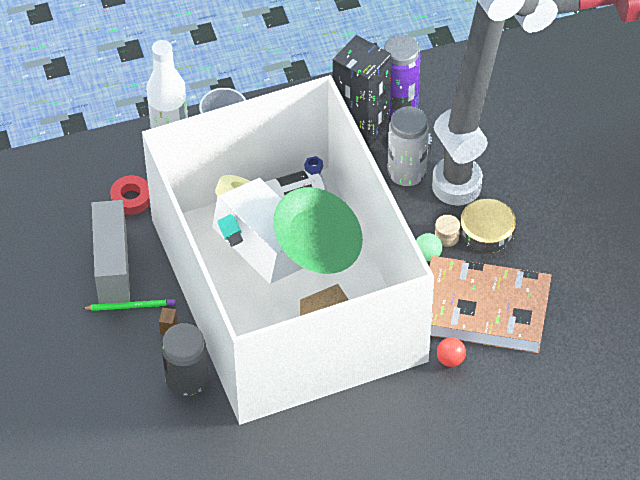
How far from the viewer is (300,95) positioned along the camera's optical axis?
3252 millimetres

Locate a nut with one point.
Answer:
(313, 168)

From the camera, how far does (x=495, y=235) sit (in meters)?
3.302

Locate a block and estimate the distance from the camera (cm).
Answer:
(110, 252), 323.8 cm

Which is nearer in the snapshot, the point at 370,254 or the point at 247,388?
the point at 247,388

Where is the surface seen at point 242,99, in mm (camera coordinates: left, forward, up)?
(123, 3407, 222)

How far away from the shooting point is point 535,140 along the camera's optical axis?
136.07 inches

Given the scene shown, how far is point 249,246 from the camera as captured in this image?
3.162 meters

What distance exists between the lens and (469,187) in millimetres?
3357

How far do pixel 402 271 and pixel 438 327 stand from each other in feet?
0.367

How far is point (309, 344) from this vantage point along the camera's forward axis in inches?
119.96

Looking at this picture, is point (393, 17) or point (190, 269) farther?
point (393, 17)

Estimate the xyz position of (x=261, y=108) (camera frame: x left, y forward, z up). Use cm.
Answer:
(8.8, 324.1, 19.8)

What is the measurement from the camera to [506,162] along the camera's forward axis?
135.04 inches

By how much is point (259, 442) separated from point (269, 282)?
234mm

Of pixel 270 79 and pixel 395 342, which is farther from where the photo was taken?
pixel 270 79

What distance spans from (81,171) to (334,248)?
50.0 cm

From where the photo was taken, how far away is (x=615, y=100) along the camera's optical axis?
11.496ft

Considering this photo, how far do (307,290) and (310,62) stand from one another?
4.144ft
